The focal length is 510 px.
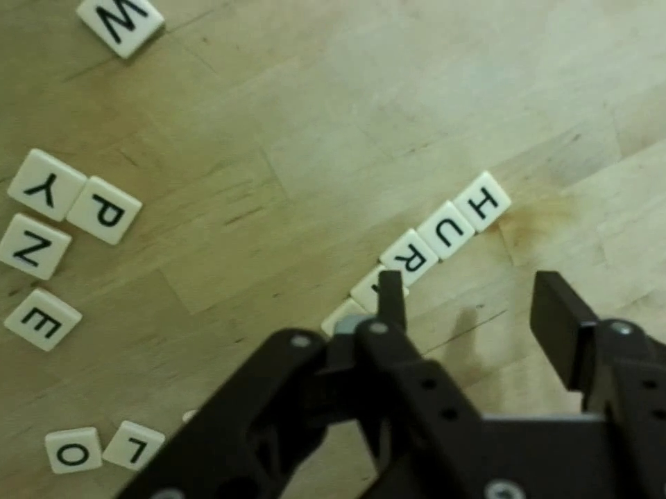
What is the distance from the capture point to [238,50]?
0.582ft

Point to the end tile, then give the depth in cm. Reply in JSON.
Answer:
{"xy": [340, 315], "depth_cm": 21.2}

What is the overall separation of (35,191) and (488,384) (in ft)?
0.66

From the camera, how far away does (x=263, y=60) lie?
0.18m

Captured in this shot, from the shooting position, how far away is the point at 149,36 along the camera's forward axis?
0.557ft

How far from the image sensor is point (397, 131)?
0.19 metres

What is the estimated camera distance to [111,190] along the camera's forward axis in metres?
0.18

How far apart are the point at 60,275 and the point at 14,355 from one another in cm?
3.8

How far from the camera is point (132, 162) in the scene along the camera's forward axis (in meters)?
0.18

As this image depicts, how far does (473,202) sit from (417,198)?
0.02m

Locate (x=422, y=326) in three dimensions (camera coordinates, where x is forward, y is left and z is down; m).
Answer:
(0.223, -0.040, 0.034)

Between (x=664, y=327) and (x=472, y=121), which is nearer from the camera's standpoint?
(x=472, y=121)

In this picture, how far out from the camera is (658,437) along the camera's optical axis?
0.08m

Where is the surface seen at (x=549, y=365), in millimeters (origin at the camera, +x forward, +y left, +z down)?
(239, -105, 56)

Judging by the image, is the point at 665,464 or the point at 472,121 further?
the point at 472,121

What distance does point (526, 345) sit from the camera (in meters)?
0.23

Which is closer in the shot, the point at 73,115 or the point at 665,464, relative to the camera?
the point at 665,464

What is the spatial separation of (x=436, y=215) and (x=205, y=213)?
90 mm
